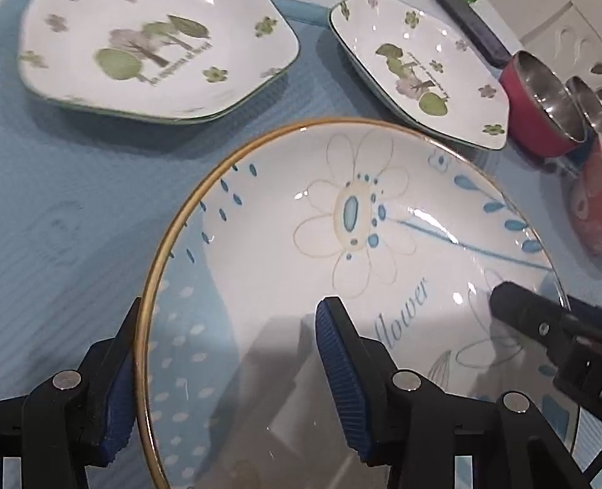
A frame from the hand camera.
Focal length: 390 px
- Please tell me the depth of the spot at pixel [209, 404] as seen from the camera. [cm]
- The range from the camera to the spot at pixel [209, 404] is 11.1 cm.
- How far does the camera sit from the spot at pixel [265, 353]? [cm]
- The spot at pixel [265, 353] appears at a camera distance of 13.2 cm.
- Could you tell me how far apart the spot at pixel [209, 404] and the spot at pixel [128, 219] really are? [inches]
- The segment joining the spot at pixel [209, 404] and the spot at pixel [128, 219] has a length of 4.5 in.
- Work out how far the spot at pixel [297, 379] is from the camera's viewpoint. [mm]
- The distance between the lens and the spot at pixel [297, 379] is 134 mm.
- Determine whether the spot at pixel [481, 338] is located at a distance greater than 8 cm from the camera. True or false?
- true
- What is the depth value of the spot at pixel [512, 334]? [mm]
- Looking through the camera, the spot at pixel [512, 334] is about 180 mm away.
